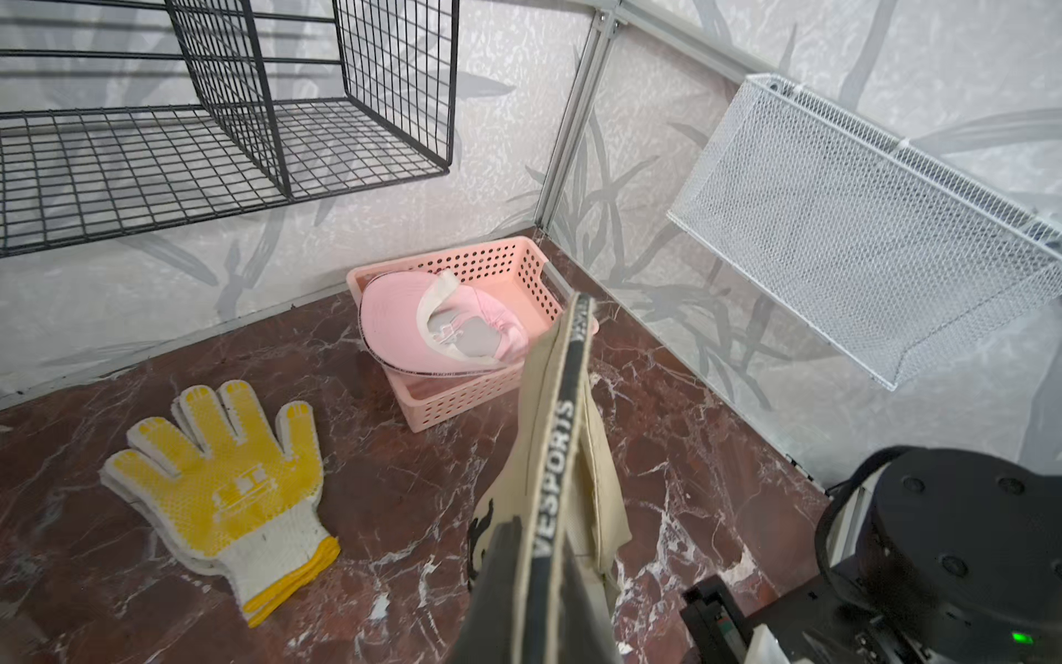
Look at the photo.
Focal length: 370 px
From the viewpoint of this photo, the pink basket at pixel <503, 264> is 64.5 cm away.
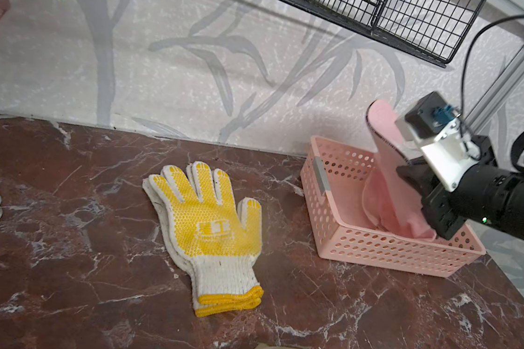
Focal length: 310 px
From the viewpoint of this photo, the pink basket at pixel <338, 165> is 62.4 cm away.
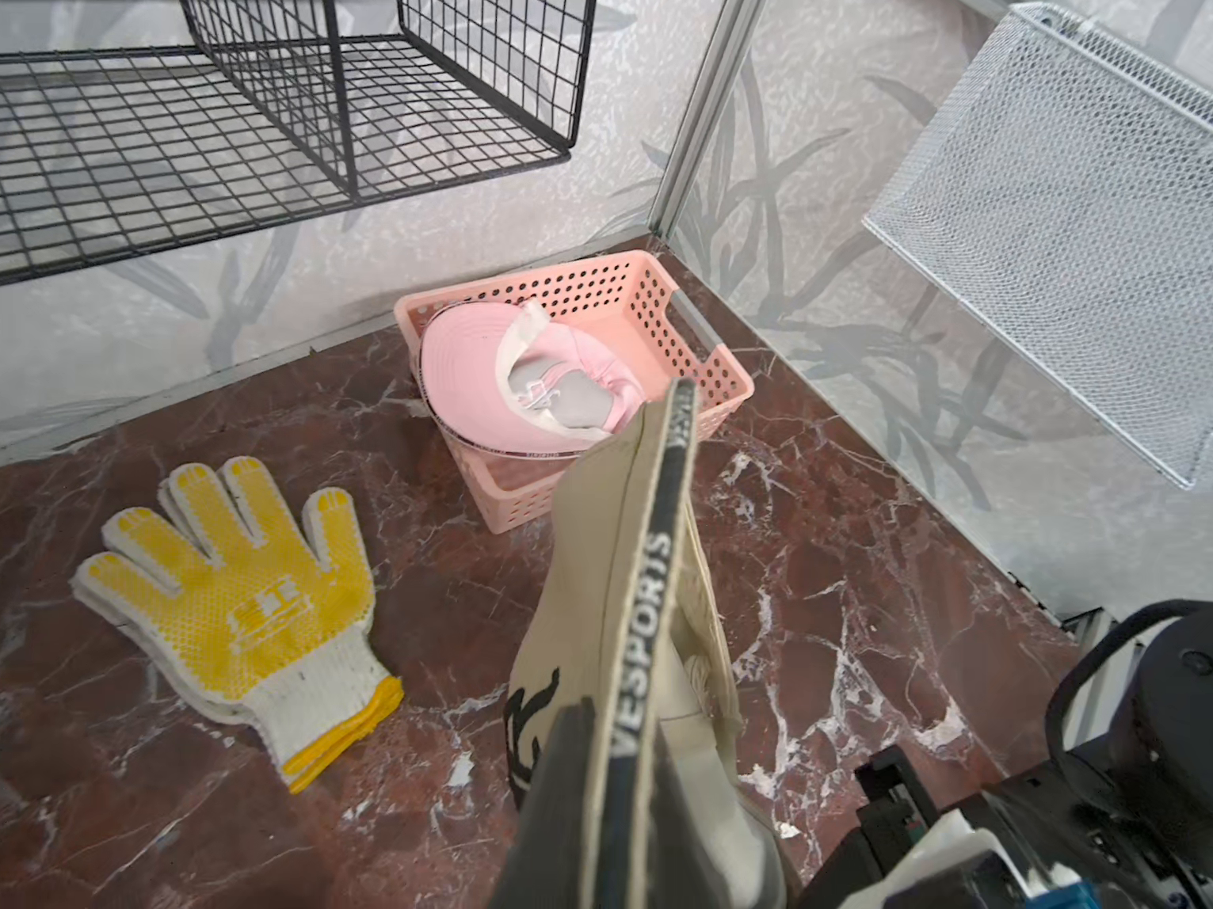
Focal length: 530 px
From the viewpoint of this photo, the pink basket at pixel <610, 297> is 63.4 cm away.
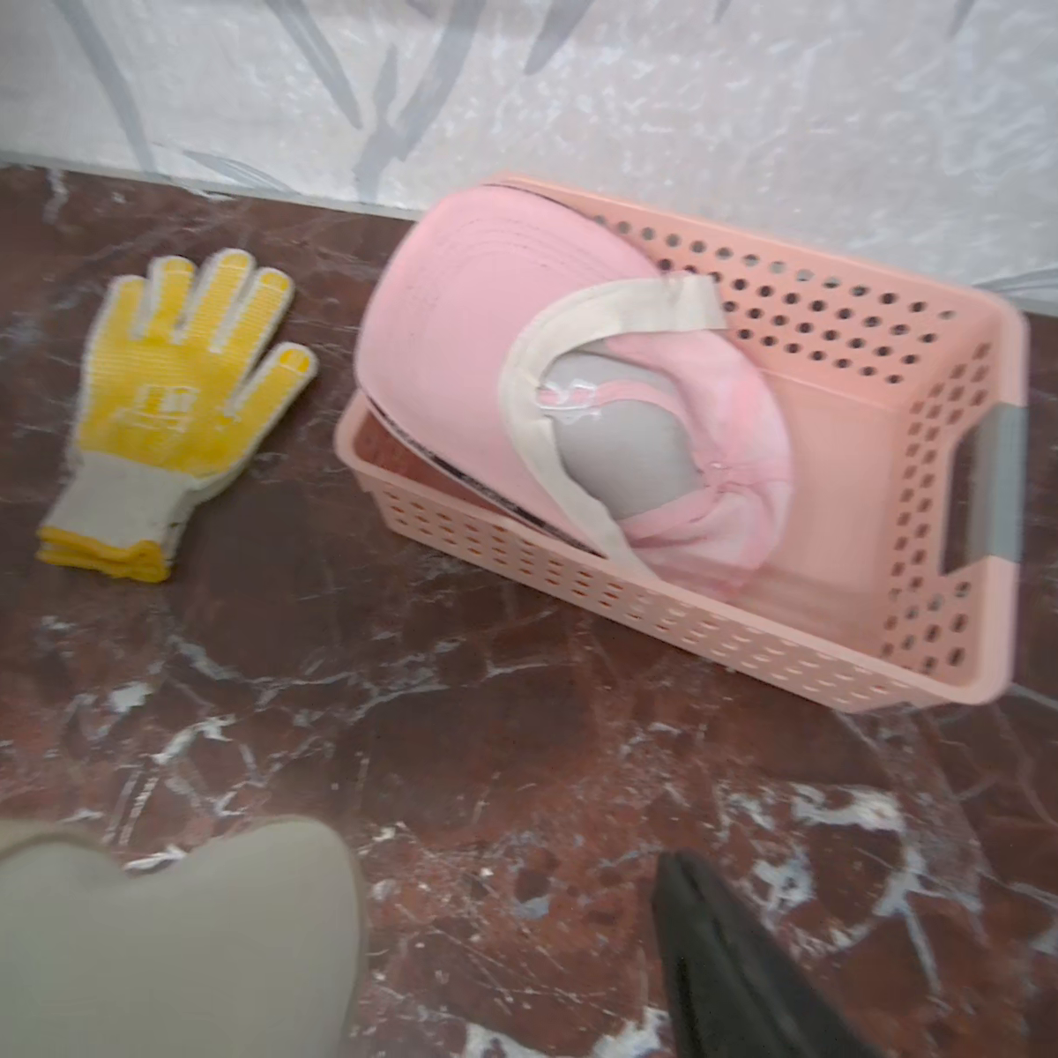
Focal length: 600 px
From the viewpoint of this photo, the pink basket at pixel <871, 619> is 31.6 cm away.
